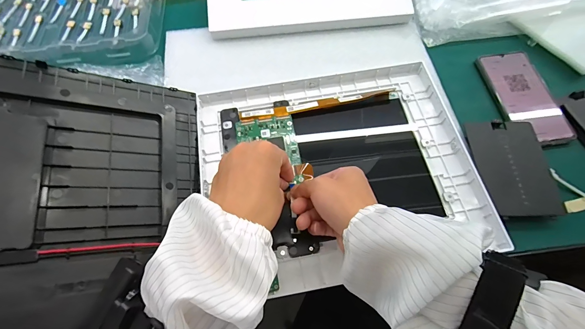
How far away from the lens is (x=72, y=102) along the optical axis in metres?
0.299

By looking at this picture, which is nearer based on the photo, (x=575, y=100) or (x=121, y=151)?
(x=121, y=151)

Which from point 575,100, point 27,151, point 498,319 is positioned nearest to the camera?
point 498,319

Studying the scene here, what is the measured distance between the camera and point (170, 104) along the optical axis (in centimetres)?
35.3

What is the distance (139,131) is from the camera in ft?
1.077

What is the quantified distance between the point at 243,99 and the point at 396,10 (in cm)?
26.4

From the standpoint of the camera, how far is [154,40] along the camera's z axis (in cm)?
44.8

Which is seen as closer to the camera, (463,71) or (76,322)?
(76,322)

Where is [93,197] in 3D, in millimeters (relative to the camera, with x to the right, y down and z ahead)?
(-187, 31, 281)

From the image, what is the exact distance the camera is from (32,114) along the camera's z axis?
0.898 ft

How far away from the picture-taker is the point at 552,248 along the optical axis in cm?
32.1

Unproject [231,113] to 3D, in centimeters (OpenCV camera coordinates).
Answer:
(-7.9, -6.5, 38.5)

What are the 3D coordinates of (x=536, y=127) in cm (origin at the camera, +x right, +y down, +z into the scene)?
(30.1, -4.5, 36.8)

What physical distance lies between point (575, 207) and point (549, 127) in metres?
0.098

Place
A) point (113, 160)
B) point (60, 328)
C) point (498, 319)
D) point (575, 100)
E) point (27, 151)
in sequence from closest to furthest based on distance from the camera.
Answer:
point (498, 319)
point (60, 328)
point (27, 151)
point (113, 160)
point (575, 100)

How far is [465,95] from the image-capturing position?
40.1cm

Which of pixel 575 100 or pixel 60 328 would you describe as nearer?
pixel 60 328

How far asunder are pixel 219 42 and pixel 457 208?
0.388 metres

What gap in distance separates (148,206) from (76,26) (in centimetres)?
36.4

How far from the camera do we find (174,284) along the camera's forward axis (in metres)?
0.186

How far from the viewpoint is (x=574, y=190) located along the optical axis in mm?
348

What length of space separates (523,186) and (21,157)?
0.496 meters

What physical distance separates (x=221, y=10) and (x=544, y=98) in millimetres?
457
